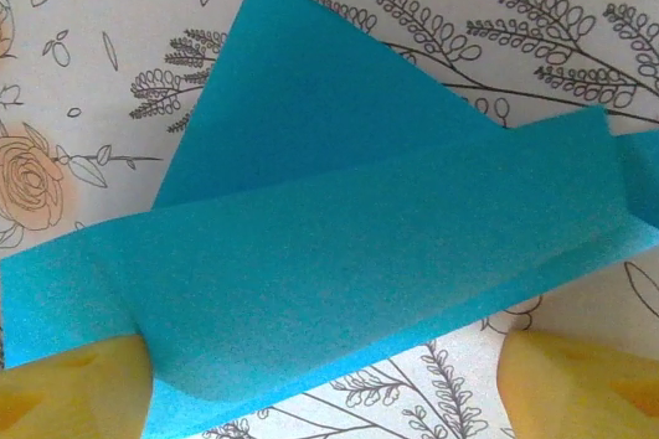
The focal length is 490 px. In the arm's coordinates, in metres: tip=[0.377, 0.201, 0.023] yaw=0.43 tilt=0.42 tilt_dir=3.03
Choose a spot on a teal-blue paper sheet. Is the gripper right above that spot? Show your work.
Teal-blue paper sheet: at (356, 247)
Going straight down, the gripper lands at: (328, 356)
Error right in the image ≈ 0.006 m
Error up in the image ≈ 0.025 m
Image right, in the arm's axes = (cos(yaw), sin(yaw)) = (cos(0.43), sin(0.43)) = (0.909, 0.417)
Image up, in the arm's axes = (-sin(yaw), cos(yaw)) = (-0.417, 0.909)
Move = error right × image right + error up × image up = 0.006 × (0.909, 0.417) + 0.025 × (-0.417, 0.909) = (-0.005, 0.025) m
New position = tip + move = (0.377, 0.201) + (-0.005, 0.025) = (0.372, 0.226) m
Distance to move = √((-0.005)² + 0.025²) = 0.025 m
Lined up (within 0.02 m)? 0.025 ≥ 0.02, so no
